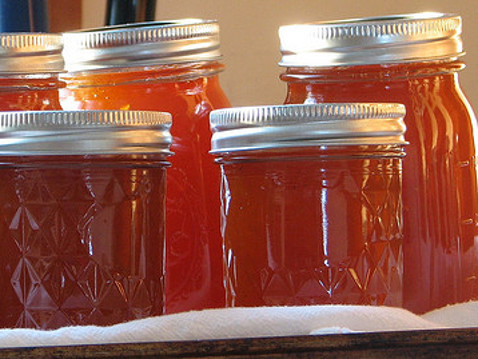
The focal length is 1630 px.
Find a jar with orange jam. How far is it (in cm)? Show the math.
Position in the image: (429, 135)
Edges: (359, 20), (477, 298)
Apparent size = sqrt((477 - 359)^2 + (298 - 20)^2) = 302 px
Real size: about 12.0 cm
Distance = focal length * real size / apparent size = 1630 * 12.0 / 302 = 64.8 cm
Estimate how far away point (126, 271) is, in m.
0.597
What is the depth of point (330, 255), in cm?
60.5
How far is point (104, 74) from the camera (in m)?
0.672
